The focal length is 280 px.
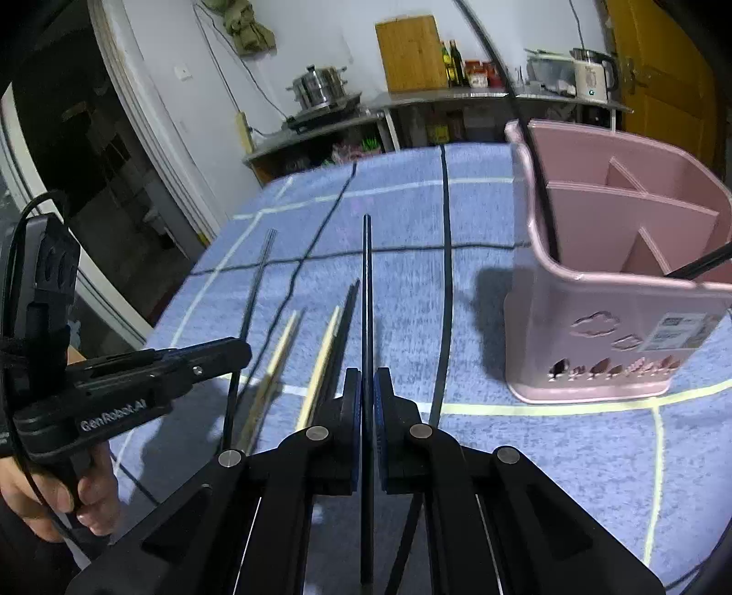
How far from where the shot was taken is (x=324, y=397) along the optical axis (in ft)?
0.649

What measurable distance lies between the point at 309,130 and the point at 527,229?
1.257 m

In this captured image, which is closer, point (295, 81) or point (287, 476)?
point (287, 476)

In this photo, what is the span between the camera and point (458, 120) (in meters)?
1.124

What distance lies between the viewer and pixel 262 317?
27.9cm

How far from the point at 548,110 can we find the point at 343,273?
143.0 cm

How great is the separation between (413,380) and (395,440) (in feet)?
0.374

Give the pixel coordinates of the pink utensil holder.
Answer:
[608,320]

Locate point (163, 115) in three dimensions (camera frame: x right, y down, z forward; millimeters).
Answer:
(-836, -804, 738)

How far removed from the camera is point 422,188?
1.177ft

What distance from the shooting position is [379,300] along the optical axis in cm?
24.6

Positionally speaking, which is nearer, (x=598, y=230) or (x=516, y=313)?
(x=598, y=230)

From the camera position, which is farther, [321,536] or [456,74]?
[456,74]

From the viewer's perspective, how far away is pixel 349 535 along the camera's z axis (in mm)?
129

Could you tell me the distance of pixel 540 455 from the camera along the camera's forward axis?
0.126 m

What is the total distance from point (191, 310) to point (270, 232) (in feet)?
0.539

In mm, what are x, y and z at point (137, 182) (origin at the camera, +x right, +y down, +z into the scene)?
(-2349, -1307, 2001)

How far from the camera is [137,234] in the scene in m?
2.442
